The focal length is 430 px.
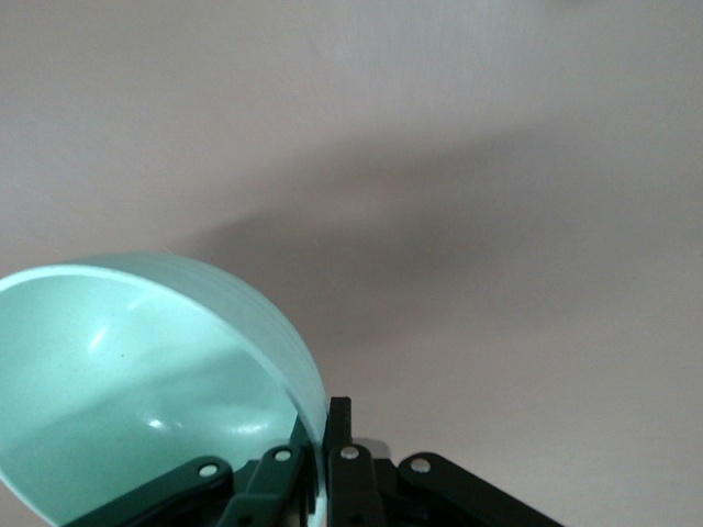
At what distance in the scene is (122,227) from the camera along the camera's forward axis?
309mm

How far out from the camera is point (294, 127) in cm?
26.8

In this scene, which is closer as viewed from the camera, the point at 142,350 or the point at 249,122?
the point at 142,350

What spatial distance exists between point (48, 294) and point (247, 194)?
15.7 centimetres

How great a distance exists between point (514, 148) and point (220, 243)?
0.21 meters

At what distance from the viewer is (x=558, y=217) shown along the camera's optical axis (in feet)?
0.88

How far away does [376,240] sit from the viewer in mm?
290

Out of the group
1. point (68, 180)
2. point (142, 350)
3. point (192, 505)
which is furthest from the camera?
point (68, 180)

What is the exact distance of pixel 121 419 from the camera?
178 mm

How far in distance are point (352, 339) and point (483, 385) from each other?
0.11 metres

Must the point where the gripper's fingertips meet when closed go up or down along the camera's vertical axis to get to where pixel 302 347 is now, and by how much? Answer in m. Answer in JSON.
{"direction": "up", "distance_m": 0.032}

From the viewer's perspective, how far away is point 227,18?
0.815 ft

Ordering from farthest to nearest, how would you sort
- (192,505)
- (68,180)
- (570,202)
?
(68,180)
(570,202)
(192,505)

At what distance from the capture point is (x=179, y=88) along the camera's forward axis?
26.7 cm

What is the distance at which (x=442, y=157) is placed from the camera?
264mm

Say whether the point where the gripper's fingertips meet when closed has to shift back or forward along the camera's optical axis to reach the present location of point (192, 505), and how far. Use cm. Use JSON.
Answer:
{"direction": "back", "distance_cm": 6.3}

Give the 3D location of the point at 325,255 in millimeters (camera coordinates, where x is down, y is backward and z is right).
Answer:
(-7, -298, -20)

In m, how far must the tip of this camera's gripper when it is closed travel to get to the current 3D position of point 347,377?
0.17

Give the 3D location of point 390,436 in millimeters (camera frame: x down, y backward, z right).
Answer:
(142, -352, 30)

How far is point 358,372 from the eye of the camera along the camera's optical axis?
332mm

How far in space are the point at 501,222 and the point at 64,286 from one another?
0.778 ft

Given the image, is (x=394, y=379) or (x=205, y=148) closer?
(x=205, y=148)

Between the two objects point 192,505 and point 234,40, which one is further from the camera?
point 234,40

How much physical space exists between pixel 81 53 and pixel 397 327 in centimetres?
27.5

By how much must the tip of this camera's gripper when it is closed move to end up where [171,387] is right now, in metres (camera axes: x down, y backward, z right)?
(-0.006, -0.022, -0.069)

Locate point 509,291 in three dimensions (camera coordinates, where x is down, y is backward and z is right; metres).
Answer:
(0.018, -0.292, 0.107)

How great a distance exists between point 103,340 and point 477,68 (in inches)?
9.28
